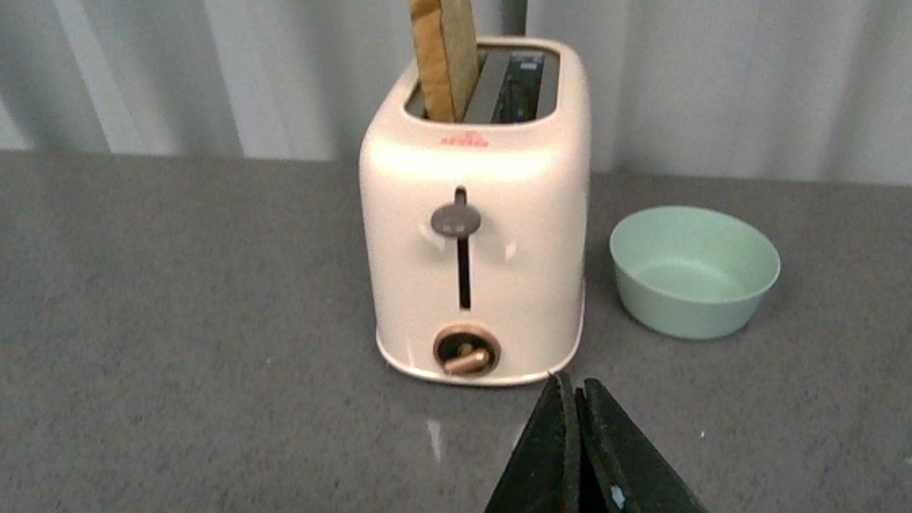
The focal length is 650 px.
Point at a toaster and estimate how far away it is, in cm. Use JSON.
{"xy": [476, 201], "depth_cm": 32.2}
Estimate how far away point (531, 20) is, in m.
0.56
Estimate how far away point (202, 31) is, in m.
0.62
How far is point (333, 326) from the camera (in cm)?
46.2
